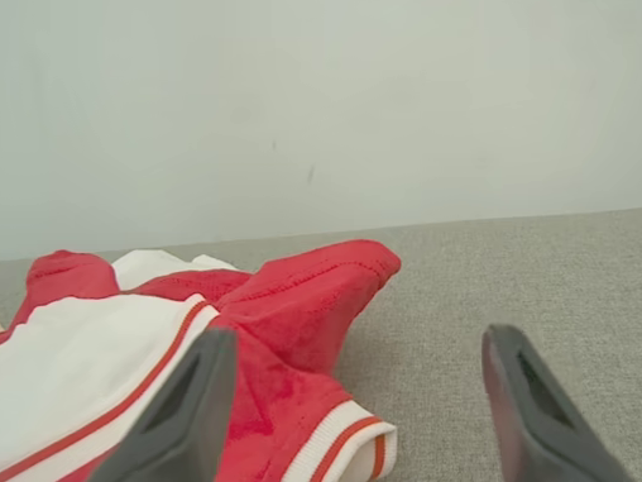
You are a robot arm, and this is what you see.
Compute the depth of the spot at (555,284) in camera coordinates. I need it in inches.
About 13.7 in from the camera.
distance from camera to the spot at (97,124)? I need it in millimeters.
701 mm, roughly.
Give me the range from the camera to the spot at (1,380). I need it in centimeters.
Maybe 25.0 cm.
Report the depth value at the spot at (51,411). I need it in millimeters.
I'd estimate 223 mm.
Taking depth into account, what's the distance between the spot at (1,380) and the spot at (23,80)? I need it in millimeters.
Roughly 531 mm in a straight line.
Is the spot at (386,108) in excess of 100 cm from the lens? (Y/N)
N
